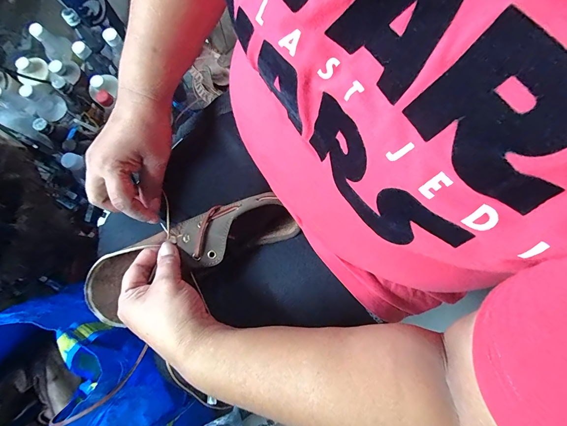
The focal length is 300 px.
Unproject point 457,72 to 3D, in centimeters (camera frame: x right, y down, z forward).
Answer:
(7.3, -5.9, 12.6)

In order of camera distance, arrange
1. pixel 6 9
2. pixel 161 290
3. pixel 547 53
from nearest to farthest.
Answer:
pixel 547 53
pixel 161 290
pixel 6 9

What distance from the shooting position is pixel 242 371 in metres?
0.214

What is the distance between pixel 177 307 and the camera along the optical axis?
0.250 meters

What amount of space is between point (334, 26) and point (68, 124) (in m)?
0.805

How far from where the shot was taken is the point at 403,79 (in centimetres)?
14.3

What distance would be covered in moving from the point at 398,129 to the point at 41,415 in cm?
76.9

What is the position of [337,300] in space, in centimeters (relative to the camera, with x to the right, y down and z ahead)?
(5.8, 9.2, 31.6)

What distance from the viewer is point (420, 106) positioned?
5.31 inches

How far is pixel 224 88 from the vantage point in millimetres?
697

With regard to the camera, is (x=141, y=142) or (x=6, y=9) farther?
(x=6, y=9)

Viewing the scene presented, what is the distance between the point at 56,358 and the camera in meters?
0.568

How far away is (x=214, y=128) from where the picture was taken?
0.347m

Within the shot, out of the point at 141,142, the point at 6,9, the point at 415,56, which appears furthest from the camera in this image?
the point at 6,9

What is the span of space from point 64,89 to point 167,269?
62.6 centimetres

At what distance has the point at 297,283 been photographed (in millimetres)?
333

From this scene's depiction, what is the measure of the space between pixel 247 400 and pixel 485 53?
0.238 metres

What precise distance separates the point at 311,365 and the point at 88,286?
256mm

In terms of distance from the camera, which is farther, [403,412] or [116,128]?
[116,128]

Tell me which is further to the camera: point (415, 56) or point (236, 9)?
point (236, 9)

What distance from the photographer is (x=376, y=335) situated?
8.33 inches

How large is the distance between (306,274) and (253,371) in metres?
0.139

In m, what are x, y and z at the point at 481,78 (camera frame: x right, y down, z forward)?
(0.079, -0.054, 0.120)
